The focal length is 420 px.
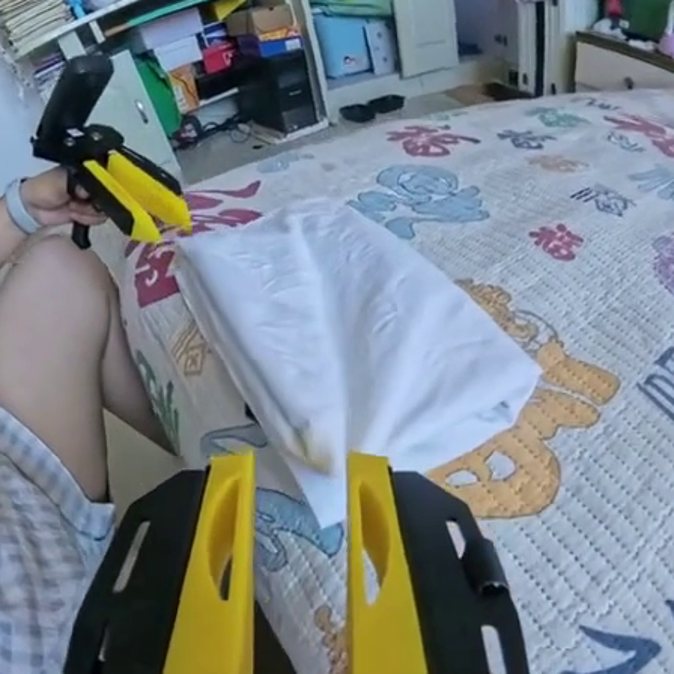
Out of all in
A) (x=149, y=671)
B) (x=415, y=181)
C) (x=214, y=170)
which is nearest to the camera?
(x=149, y=671)

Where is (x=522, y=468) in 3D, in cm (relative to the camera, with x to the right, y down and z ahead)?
(10.4, 6.7, 21.4)

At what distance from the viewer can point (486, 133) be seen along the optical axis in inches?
21.82

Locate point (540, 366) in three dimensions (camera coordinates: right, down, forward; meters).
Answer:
(0.134, 0.013, 0.264)

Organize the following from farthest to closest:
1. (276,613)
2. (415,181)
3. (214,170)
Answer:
(214,170) → (415,181) → (276,613)

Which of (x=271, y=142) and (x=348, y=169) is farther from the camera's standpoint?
(x=271, y=142)

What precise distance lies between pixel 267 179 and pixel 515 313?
0.326m

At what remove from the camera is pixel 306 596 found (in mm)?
184

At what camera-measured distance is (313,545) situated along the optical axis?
19.9 cm

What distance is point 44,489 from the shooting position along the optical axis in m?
0.346

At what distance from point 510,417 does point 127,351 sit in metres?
0.424

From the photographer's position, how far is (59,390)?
395mm

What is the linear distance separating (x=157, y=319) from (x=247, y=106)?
2063 mm

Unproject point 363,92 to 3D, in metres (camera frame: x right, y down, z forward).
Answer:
(0.142, -1.221, 1.996)

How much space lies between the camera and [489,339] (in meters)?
0.262

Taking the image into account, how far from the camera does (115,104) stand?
150.4 centimetres

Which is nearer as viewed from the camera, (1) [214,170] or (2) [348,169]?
(2) [348,169]

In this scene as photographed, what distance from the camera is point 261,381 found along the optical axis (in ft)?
0.850

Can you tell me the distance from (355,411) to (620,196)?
38.7 centimetres

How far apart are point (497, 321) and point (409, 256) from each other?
3.15 inches

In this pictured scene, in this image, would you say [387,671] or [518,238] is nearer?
[387,671]

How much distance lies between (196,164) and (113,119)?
47.3 cm

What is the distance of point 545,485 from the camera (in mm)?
205
